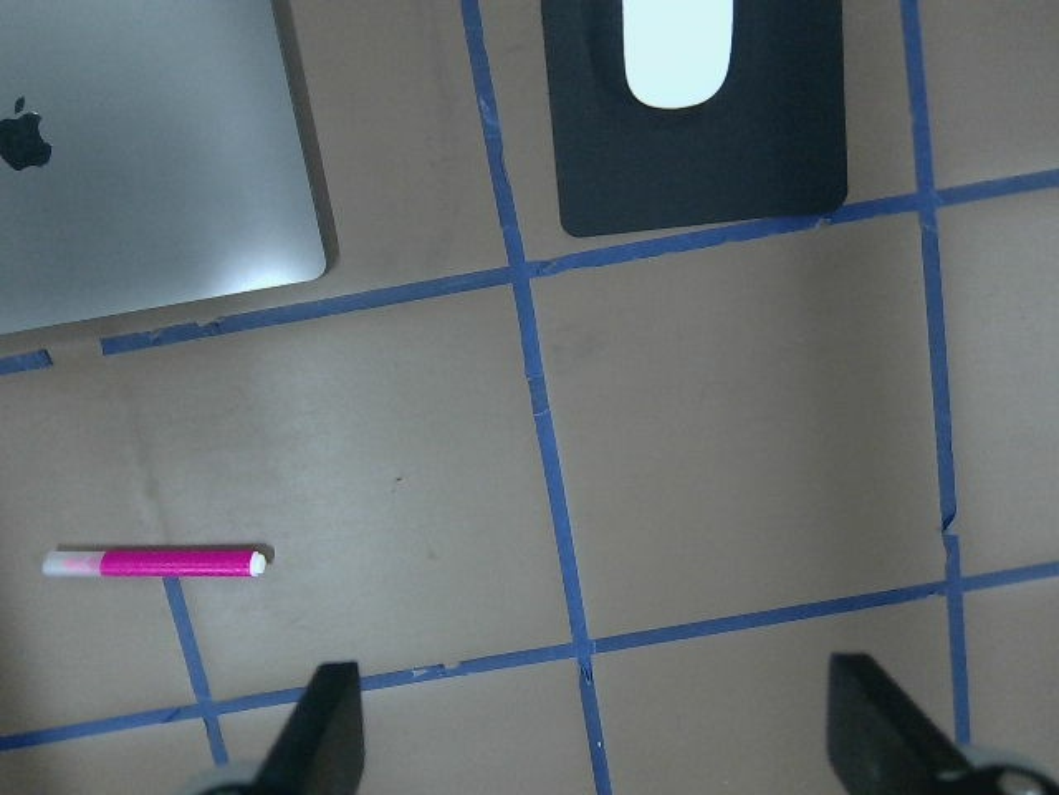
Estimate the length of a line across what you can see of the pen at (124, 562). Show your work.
Physical size ≈ 13.7 cm
Edge pixels: (43, 563), (265, 561)
Apparent size = √((265 − 43)² + (563 − 561)²) = 222 px
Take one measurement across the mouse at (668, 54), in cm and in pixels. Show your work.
Physical size ≈ 5.7 cm
Edge pixels: (624, 54), (730, 54)
Apparent size = 730 − 624 = 106 px
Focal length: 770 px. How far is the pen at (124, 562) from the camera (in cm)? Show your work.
Depth = focal length × physical size / apparent size = 770 × 13.7 / 222 = 47.5 cm
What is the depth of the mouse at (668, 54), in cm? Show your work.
Depth = focal length × physical size / apparent size = 770 × 5.7 / 106 = 41.4 cm
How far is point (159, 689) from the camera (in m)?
0.496
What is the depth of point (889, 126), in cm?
43.4
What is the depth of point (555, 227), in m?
0.443
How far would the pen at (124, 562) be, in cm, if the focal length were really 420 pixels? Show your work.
Depth = focal length × physical size / apparent size = 420 × 13.7 / 222 = 25.9 cm
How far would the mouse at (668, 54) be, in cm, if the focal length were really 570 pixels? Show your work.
Depth = focal length × physical size / apparent size = 570 × 5.7 / 106 = 30.7 cm
